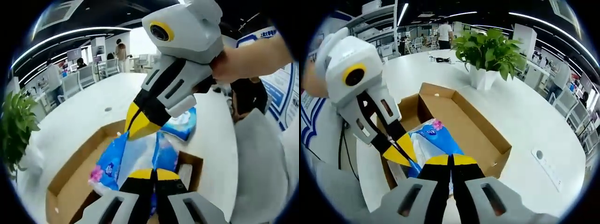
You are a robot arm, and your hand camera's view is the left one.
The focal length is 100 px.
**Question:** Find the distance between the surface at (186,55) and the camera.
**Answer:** 3.1 in

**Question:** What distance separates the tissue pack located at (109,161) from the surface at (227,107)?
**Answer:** 25.9 in

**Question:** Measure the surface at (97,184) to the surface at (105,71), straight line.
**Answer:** 133.2 in

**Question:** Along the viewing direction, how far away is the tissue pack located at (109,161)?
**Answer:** 4.3 in

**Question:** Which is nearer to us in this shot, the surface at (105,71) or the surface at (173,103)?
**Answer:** The surface at (173,103)

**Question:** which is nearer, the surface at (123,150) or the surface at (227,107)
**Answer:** The surface at (123,150)

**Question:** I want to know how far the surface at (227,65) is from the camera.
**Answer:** 3.1 in

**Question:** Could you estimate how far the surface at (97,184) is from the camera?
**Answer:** 3.6 in

